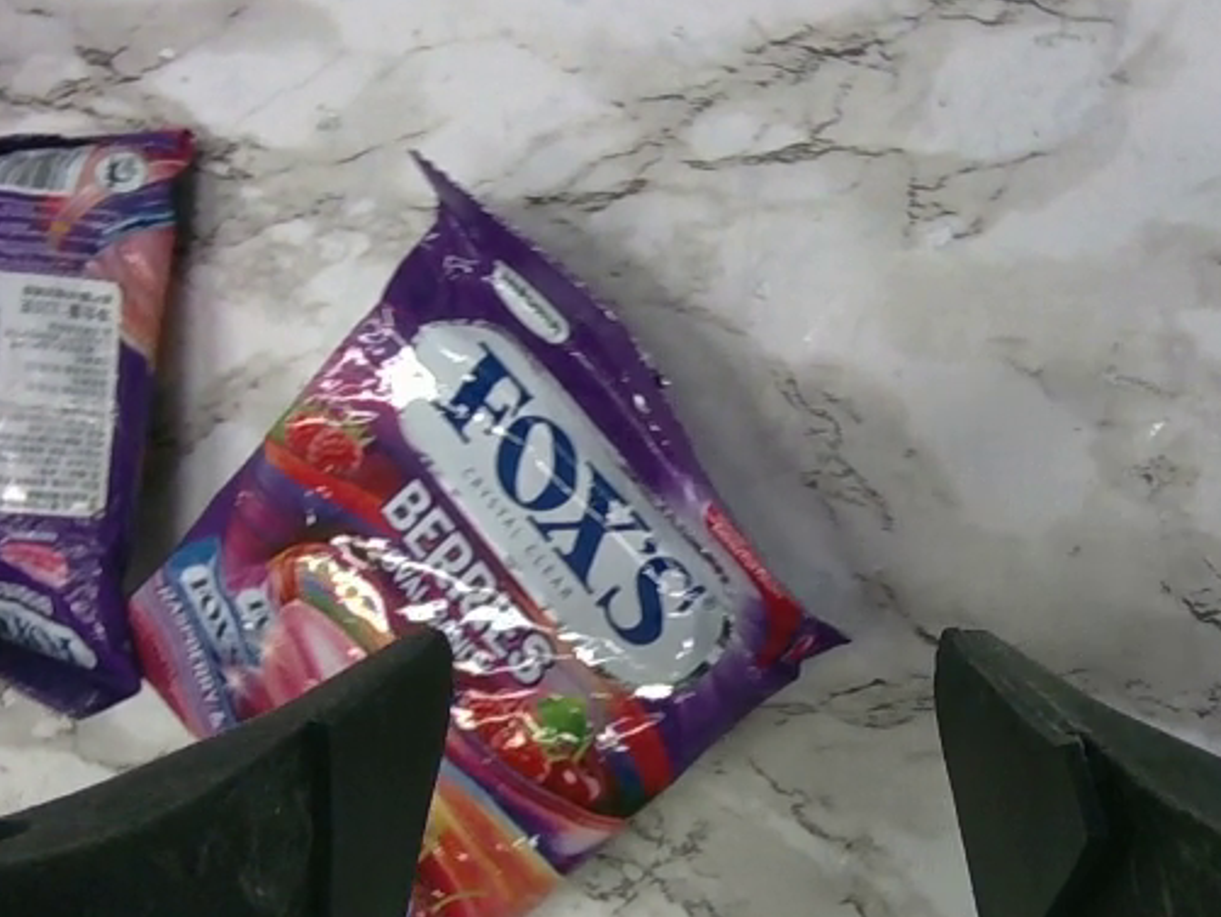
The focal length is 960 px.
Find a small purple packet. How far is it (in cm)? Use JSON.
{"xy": [64, 220], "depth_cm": 23.6}
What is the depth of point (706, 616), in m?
0.19
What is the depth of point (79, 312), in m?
0.23
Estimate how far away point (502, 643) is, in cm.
20.5
